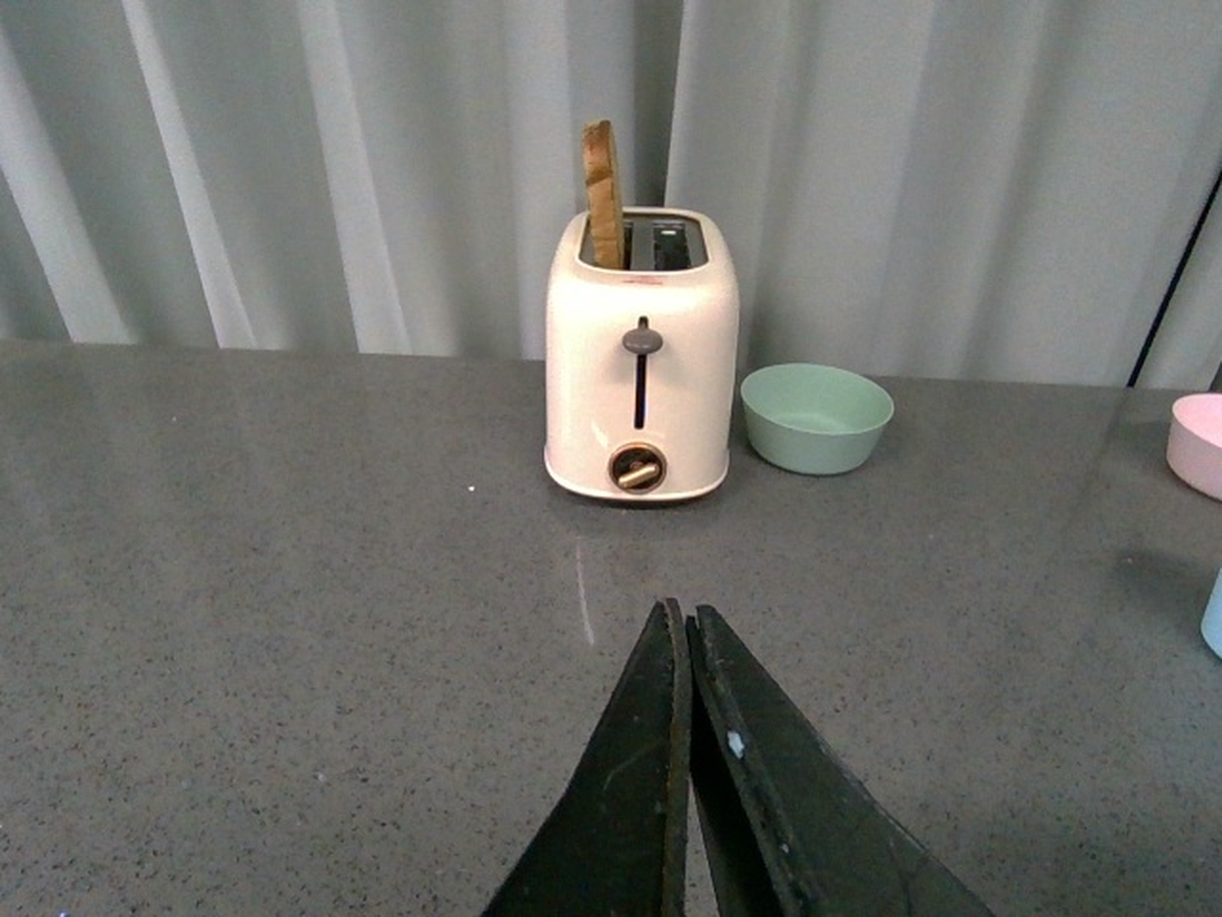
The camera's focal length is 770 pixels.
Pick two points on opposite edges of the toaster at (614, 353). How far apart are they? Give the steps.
True size ≈ 12.3 cm
Edges: (546, 353), (735, 355)
Apparent size = √((735 − 546)² + (355 − 353)²) = 189 px
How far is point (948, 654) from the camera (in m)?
0.433
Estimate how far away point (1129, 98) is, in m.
0.609
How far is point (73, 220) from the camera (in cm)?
71.4
